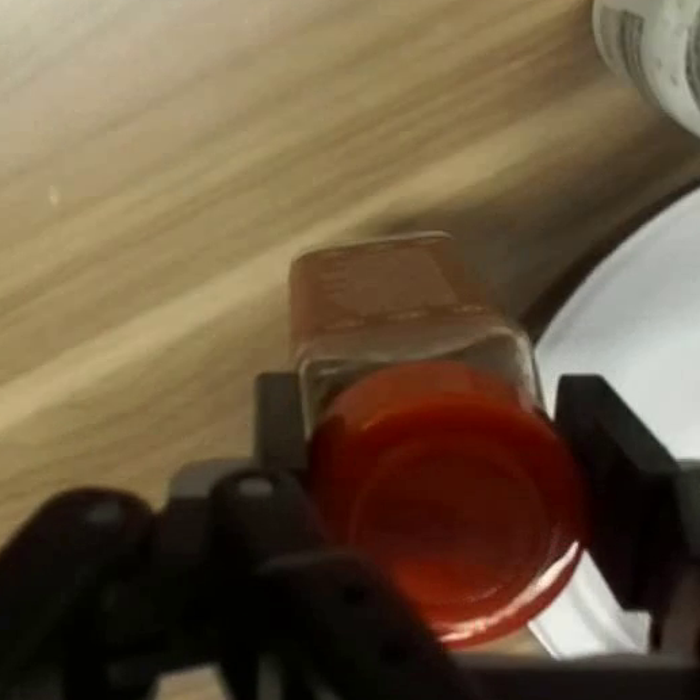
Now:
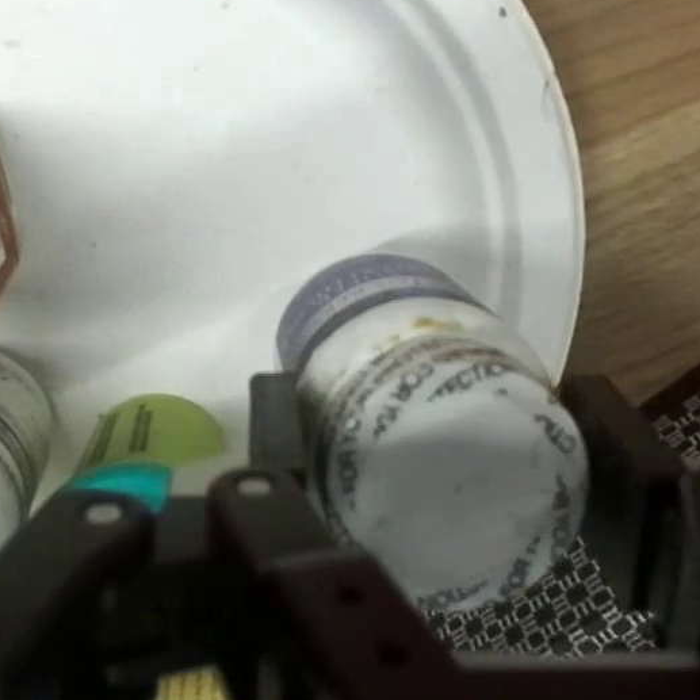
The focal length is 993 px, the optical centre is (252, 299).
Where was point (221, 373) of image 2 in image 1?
out of view
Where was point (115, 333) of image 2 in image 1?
out of view
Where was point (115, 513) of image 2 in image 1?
on the gripper
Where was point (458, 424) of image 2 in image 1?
out of view
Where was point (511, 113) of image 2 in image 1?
out of view
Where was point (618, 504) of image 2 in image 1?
on the gripper
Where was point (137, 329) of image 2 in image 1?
out of view
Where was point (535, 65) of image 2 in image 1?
out of view
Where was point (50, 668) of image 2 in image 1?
on the gripper
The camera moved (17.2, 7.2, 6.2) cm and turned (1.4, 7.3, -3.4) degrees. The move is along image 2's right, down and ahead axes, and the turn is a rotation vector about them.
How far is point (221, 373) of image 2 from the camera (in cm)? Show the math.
Match in image 1: out of view, so can't triangulate
Estimated depth ~ 25.9 cm
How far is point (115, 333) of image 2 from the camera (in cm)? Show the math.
Match in image 1: out of view, so can't triangulate
Estimated depth ~ 25.6 cm
